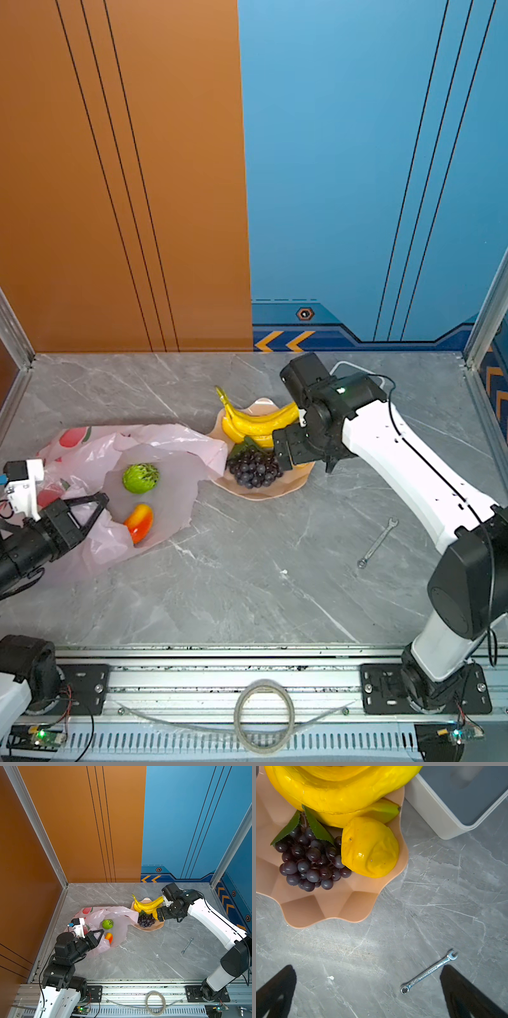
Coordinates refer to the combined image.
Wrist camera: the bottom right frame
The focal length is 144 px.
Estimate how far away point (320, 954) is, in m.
0.285
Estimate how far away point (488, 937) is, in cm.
28.3
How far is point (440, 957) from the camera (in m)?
0.287
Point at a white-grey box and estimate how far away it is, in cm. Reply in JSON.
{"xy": [458, 799], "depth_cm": 20.3}
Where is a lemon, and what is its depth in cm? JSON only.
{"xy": [369, 848], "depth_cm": 17.0}
